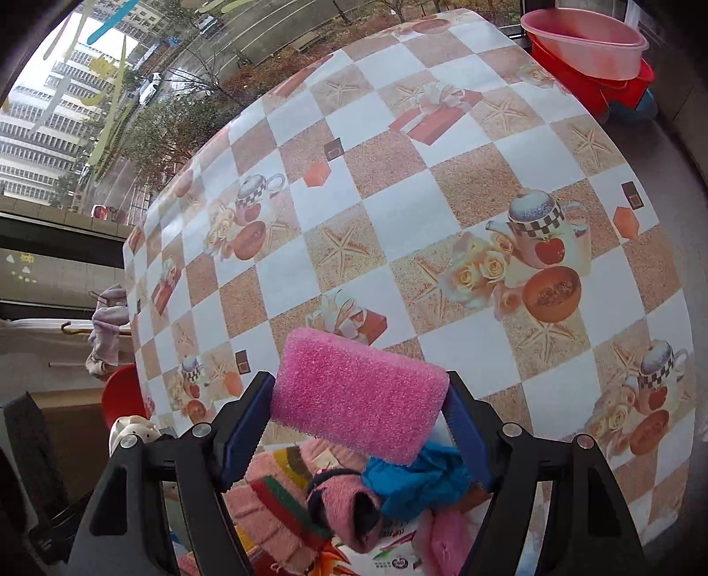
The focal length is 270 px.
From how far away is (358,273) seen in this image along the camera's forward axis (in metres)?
0.23

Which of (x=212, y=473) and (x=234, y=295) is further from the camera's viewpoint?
(x=234, y=295)

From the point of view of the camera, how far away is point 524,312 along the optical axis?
0.18 meters

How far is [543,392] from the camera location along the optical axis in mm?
165

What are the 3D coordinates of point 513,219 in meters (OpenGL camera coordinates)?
(0.123, 0.066, -0.182)

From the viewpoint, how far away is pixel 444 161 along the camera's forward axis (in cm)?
20.5

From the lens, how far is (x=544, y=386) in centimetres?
16.5

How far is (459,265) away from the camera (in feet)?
0.65

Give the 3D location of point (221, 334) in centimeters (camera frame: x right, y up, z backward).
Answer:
(-16.0, -3.7, -29.3)

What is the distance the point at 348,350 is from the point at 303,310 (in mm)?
150

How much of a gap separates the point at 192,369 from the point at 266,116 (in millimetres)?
352

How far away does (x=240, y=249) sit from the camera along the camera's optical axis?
28.8 cm

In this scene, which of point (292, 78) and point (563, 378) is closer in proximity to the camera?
point (563, 378)

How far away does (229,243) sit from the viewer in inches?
11.66

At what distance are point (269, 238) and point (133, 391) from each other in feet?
2.85

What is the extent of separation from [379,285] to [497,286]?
0.09 meters

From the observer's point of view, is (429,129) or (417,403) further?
(429,129)

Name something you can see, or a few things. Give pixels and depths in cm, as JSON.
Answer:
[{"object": "pink sponge", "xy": [358, 395], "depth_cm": 10.3}]
